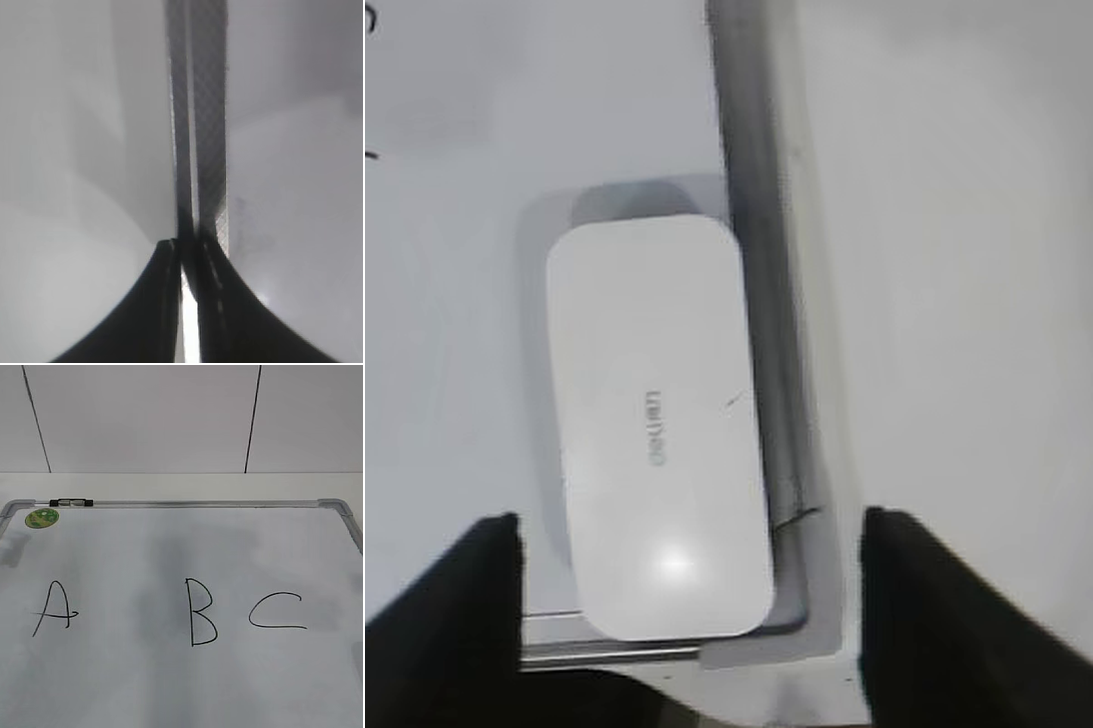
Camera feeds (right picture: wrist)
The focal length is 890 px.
Input: Along the gripper's pointing direction, would the eraser at (654, 425) lie beyond a 7.7 inches advance?
Output: nope
Input: Sideways, where's the eraser at (654, 425) compared to the fingertips in inches?
Output: 0.3 left
Input: If the hand keeps moving straight where it points, how far until the fingertips are level with the board at (1016, 308) in inches? Leave out the unit.
Output: 7.2
